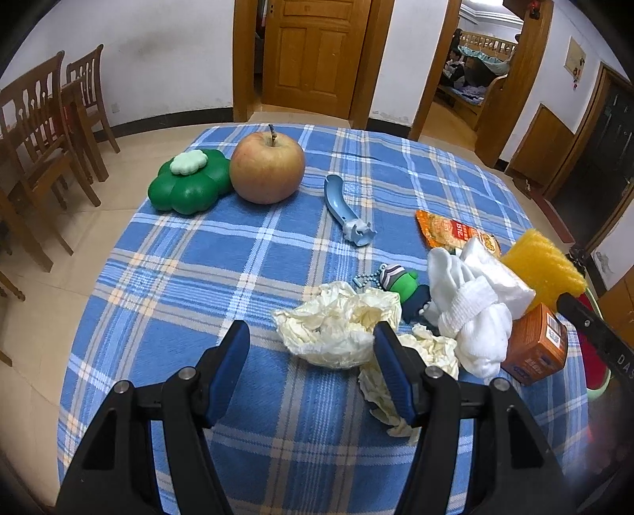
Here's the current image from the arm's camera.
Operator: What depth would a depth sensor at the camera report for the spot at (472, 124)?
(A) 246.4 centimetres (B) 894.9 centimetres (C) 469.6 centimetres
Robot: A
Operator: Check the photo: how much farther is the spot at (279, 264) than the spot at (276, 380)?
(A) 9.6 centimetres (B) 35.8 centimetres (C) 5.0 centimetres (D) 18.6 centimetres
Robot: C
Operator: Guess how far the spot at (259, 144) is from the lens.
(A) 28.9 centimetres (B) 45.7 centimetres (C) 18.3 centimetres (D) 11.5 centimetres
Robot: C
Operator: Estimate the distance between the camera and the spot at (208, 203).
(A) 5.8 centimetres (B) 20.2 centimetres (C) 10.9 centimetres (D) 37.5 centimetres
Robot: B
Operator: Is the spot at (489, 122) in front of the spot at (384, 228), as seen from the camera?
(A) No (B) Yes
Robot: A
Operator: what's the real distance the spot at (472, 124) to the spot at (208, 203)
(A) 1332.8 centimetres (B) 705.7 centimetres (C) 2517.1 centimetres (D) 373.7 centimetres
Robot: D
